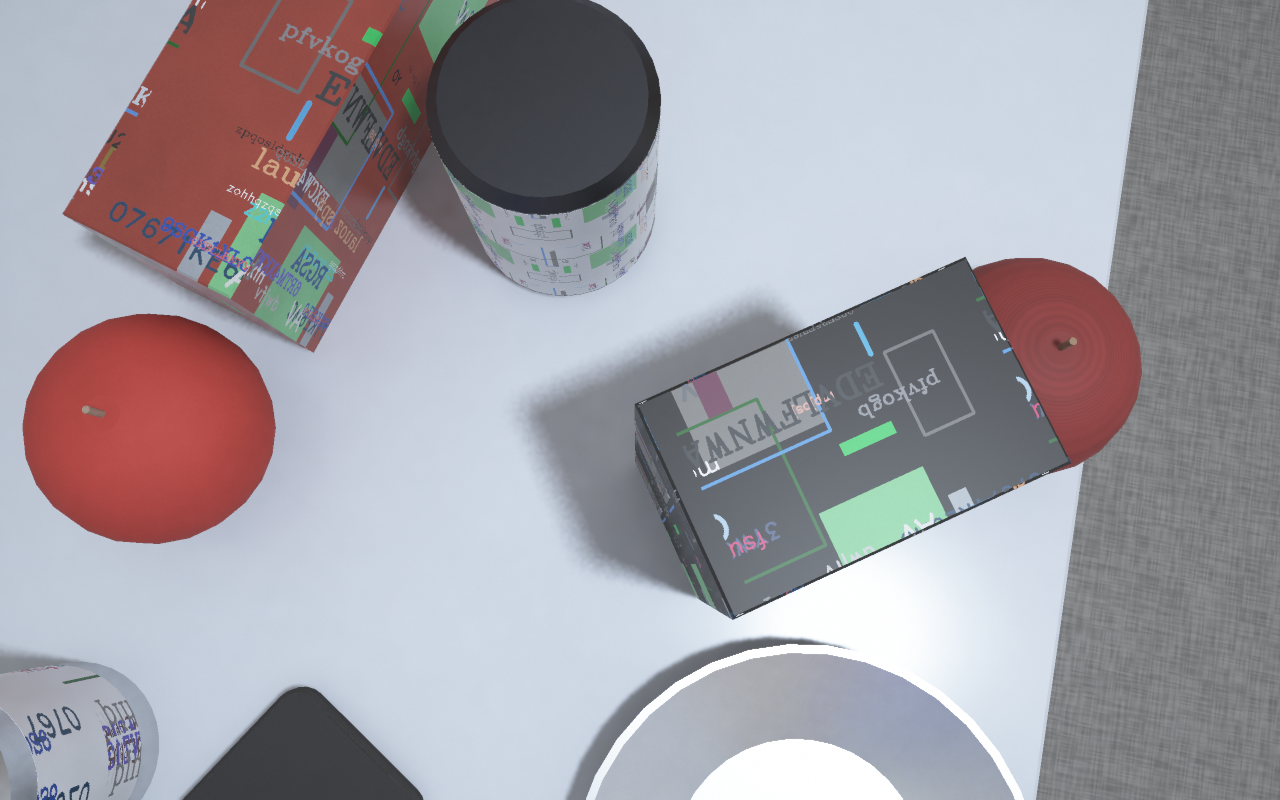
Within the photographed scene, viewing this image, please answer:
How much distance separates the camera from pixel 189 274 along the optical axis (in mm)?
341

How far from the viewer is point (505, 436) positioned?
42.4 centimetres

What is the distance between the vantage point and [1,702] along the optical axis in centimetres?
33.0

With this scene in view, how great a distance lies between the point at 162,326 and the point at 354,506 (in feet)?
0.33

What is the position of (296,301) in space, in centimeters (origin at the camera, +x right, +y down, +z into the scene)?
(-12.6, -3.6, 38.9)

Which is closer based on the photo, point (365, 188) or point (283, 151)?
point (283, 151)

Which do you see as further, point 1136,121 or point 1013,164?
point 1136,121

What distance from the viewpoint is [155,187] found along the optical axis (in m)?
0.34

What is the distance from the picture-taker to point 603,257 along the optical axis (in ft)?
1.28

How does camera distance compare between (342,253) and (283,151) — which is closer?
(283,151)

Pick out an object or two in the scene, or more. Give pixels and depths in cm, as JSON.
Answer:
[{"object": "can", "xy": [550, 139], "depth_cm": 32.7}]

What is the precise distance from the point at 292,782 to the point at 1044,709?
0.941 feet

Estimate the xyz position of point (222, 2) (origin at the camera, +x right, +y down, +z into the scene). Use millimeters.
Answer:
(-140, -133, 355)

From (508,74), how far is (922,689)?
0.847ft

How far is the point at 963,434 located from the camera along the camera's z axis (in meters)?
0.27

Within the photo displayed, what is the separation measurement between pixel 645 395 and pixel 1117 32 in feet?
0.83

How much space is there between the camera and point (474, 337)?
430 millimetres

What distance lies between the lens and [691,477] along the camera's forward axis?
26.6 cm
